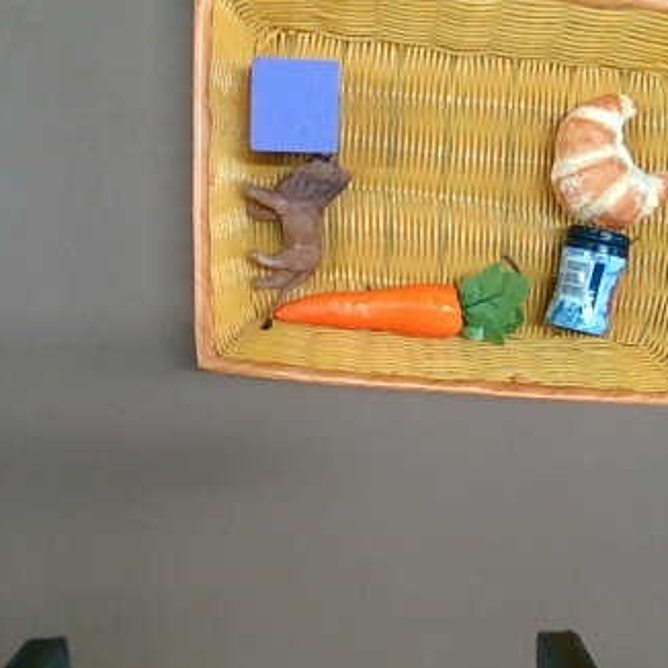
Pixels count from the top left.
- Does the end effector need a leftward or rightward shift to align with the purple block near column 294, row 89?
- Left
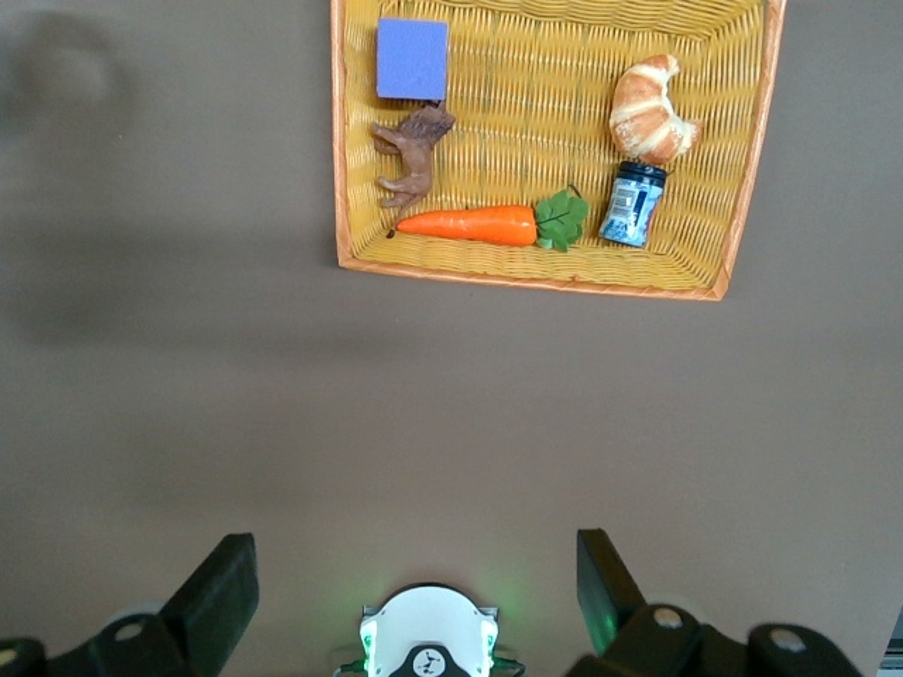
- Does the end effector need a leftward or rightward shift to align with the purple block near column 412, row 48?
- Left
